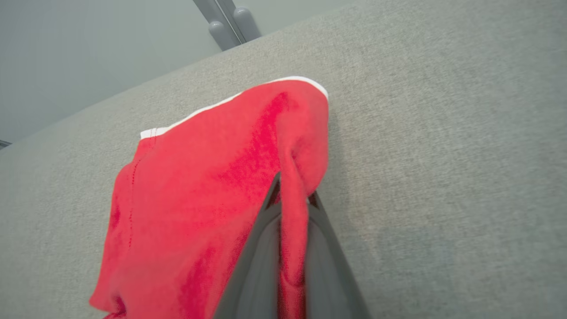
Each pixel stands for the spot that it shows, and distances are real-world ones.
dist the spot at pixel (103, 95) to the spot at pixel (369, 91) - 77 cm.
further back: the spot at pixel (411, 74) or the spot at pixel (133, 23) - The spot at pixel (133, 23).
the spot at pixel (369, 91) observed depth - 18 cm.
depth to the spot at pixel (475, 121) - 15 cm.
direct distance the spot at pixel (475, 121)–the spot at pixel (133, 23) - 63 cm.
